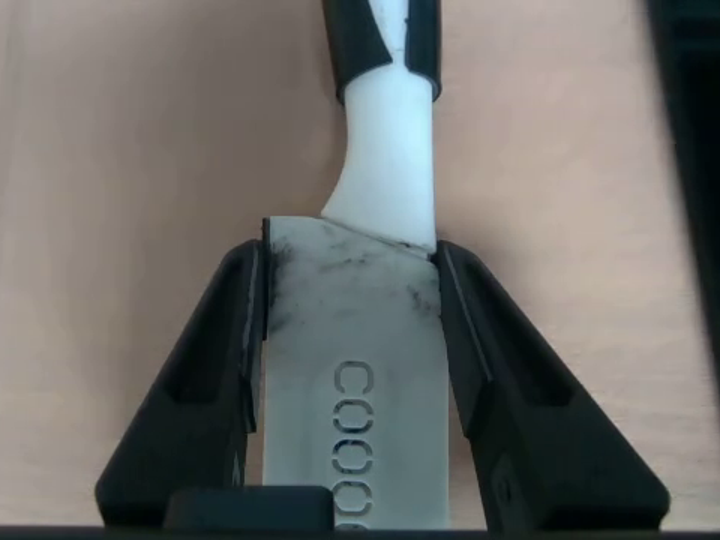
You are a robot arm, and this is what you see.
Query: Looking at this photo, what's the depth of pixel (503, 50) in millimetres?
Result: 149
Query: What's the range from the camera to pixel (299, 113) in millimetres?
Result: 141
Query: what is distance of pixel (614, 189) to the camera
I need it in millimetres.
Result: 140
Query: How far does the camera sit from pixel (684, 56) in millimetres?
Result: 149
Query: In this image, is pixel (419, 416) over 63 millimeters away from the camera?
Result: yes
Query: How far is pixel (540, 315) from me, looking through this camera in millimetres?
Result: 131
Query: what depth is pixel (8, 86) at
I need it in millimetres.
Result: 140
